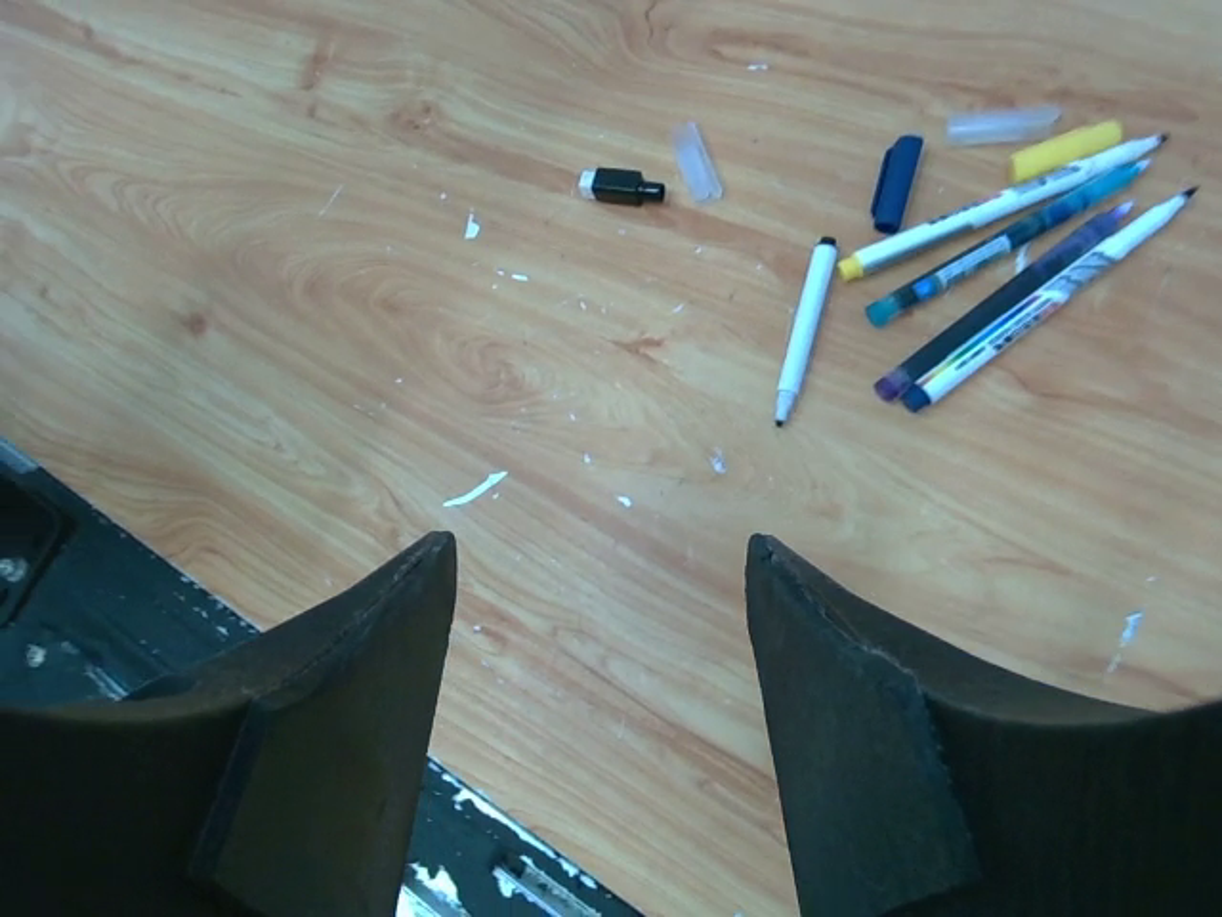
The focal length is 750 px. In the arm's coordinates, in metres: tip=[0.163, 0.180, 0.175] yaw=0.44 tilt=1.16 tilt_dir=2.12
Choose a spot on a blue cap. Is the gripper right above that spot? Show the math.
Blue cap: at (898, 172)
Where the gripper would land: (692, 608)
Gap right in the image: about 0.095 m
Gap up in the image: about 0.176 m
Image right, in the arm's axes = (cos(yaw), sin(yaw)) = (cos(0.44), sin(0.44)) = (0.905, 0.426)
Image up, in the arm's axes = (-sin(yaw), cos(yaw)) = (-0.426, 0.905)
Move = gap right * image right + gap up * image up = 0.095 * (0.905, 0.426) + 0.176 * (-0.426, 0.905) = (0.011, 0.200) m
New position = tip + move = (0.163, 0.180) + (0.011, 0.200) = (0.174, 0.380) m
Distance to move = sqrt(0.011^2 + 0.200^2) = 0.200 m
Lined up (within 0.02 m)? 0.200 >= 0.02, so no
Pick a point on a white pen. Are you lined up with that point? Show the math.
White pen: at (821, 268)
Where the gripper would land: (692, 608)
Gap right in the image: about 0.062 m
Gap up in the image: about 0.138 m
Image right, in the arm's axes = (cos(yaw), sin(yaw)) = (cos(0.44), sin(0.44)) = (0.905, 0.426)
Image up, in the arm's axes = (-sin(yaw), cos(yaw)) = (-0.426, 0.905)
Move = gap right * image right + gap up * image up = 0.062 * (0.905, 0.426) + 0.138 * (-0.426, 0.905) = (-0.003, 0.151) m
New position = tip + move = (0.163, 0.180) + (-0.003, 0.151) = (0.160, 0.331) m
Distance to move = sqrt((-0.003)^2 + 0.151^2) = 0.151 m
Lined up (within 0.02 m)? 0.151 >= 0.02, so no
